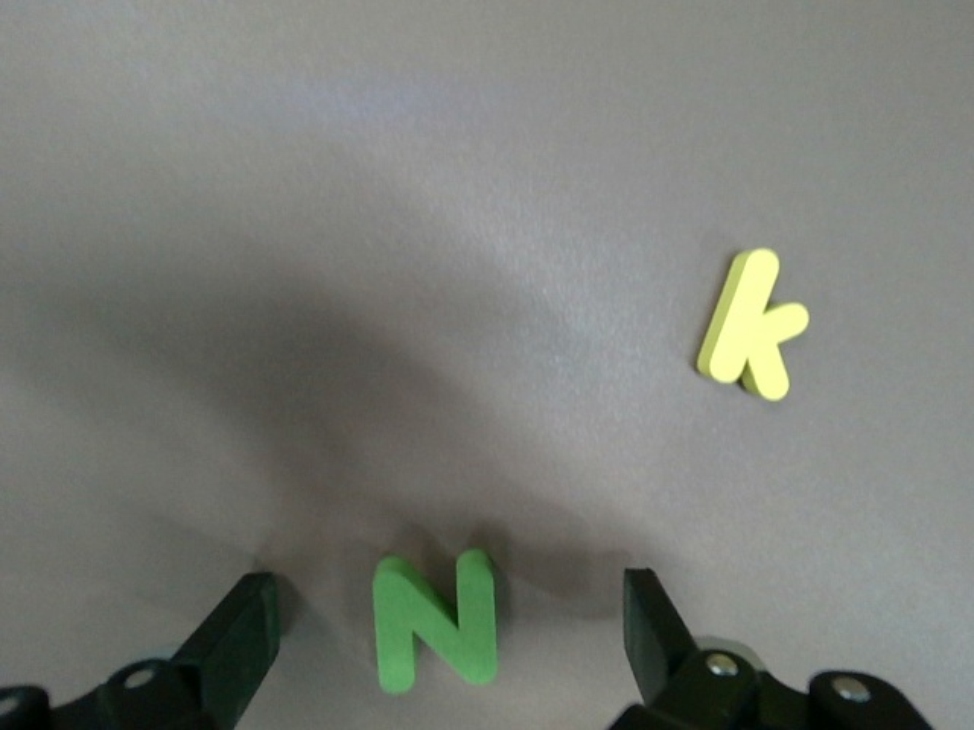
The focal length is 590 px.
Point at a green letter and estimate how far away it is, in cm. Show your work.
Position in the image: (411, 612)
Edge pixels: (376, 626), (494, 616)
Size in the image = sqrt((494 - 376)^2 + (626 - 616)^2) = 118 px
Physical size ≈ 2.8 cm
Distance from the camera = focal length * physical size / size in the image = 590 * 2.8 / 118 = 14.0 cm
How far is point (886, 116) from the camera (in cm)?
14.9
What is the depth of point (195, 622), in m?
0.14
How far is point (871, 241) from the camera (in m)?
0.15
